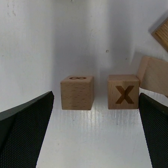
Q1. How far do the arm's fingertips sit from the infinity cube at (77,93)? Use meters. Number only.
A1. 0.018

